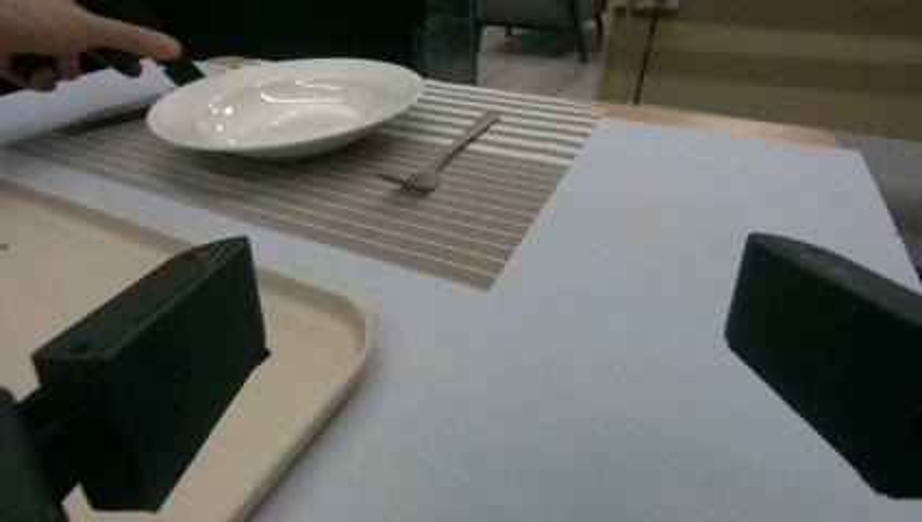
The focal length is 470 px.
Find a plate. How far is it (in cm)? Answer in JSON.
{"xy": [283, 109], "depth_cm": 43.0}
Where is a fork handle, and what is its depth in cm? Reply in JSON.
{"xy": [490, 114], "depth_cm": 42.9}
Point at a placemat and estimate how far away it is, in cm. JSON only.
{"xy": [449, 231], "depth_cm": 28.1}
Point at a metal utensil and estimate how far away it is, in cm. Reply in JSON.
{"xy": [425, 179], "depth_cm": 33.2}
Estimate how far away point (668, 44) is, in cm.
133.9
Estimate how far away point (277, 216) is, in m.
0.30
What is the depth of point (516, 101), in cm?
46.6
